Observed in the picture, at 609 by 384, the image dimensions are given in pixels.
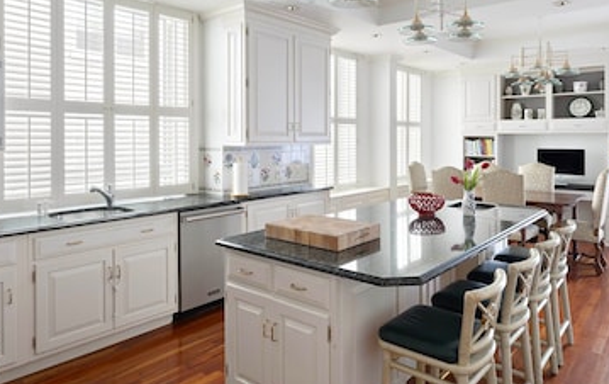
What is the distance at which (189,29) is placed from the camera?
4.44 meters

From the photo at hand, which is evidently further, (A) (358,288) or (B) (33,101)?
(B) (33,101)

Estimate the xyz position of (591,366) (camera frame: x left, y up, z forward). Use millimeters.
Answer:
(-1812, -1085, 3033)

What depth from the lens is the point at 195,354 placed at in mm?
3343

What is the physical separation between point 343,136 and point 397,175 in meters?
1.12

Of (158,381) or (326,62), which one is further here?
(326,62)

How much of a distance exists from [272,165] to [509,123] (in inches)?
156

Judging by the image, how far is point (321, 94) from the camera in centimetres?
496

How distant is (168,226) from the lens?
12.2 feet

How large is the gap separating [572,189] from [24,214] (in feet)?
20.2

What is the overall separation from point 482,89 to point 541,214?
14.7 ft

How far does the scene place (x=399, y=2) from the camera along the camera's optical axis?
468 centimetres

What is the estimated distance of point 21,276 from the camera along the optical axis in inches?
118

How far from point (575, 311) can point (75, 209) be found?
4025 mm

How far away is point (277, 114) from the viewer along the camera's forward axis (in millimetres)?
4501

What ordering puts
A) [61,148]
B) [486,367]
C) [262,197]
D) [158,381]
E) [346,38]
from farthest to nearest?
[346,38], [262,197], [61,148], [158,381], [486,367]

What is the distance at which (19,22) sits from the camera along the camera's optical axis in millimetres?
3378

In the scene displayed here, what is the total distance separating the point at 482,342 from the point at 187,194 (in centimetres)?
319

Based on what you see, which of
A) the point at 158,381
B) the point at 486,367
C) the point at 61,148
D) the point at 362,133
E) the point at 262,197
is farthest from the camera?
the point at 362,133

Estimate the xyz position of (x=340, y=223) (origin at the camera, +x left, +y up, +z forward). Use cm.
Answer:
(-19, -16, 255)

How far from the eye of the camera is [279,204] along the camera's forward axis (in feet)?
15.1

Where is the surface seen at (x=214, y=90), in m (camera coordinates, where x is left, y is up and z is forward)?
(0.83, 0.96, 4.48)

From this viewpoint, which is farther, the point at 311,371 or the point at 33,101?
the point at 33,101
